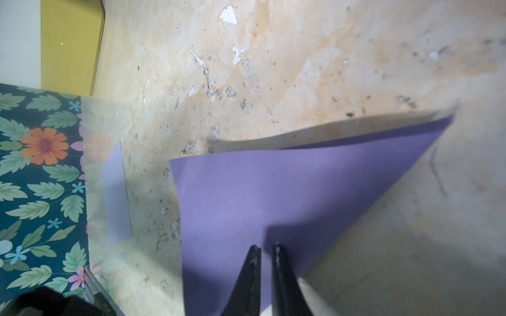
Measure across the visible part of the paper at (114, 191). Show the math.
Actual span: about 14.7 cm
Edge pixels: (110, 155), (121, 240)
Apparent span = sqrt((121 - 110)^2 + (240 - 155)^2) = 86 px
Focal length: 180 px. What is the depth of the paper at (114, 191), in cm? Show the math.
Depth = focal length * actual span / apparent span = 180 * 14.7 / 86 = 30.8 cm
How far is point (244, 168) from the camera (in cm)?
10.6
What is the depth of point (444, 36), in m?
0.059
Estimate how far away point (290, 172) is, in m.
0.090
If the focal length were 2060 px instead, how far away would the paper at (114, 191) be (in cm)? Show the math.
Depth = focal length * actual span / apparent span = 2060 * 14.7 / 86 = 352.1 cm
